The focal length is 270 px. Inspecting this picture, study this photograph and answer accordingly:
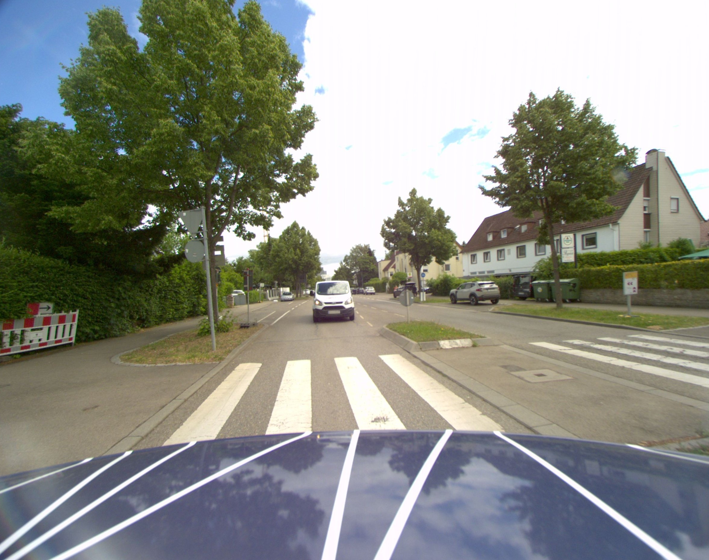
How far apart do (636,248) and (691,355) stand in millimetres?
20236

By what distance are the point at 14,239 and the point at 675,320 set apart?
20.5 metres

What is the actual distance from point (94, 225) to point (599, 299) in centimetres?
2187

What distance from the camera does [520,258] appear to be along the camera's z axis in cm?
3290

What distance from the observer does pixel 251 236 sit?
12431 mm

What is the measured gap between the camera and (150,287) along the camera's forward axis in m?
12.1

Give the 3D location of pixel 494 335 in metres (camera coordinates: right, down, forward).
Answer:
(4.33, 1.74, 8.30)

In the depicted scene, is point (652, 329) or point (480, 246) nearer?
point (652, 329)

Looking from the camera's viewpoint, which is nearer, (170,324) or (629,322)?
(629,322)

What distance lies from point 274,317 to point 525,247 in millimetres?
30074

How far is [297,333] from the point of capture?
34.0 ft

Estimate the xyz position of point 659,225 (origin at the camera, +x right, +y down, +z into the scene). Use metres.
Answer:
(26.58, -4.71, 23.70)

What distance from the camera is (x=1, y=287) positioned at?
624cm

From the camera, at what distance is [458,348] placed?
21.1 feet

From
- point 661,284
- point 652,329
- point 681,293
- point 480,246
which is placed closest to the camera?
point 652,329

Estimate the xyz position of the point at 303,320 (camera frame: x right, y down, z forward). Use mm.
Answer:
(-2796, 2235, 14945)

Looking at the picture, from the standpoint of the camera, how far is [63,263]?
29.8 ft

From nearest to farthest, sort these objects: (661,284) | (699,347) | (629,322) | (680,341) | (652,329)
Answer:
(699,347), (680,341), (652,329), (629,322), (661,284)

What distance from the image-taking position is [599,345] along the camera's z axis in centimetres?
662

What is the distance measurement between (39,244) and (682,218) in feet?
139

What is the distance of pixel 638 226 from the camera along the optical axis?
23708 mm

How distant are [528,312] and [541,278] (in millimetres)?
7592
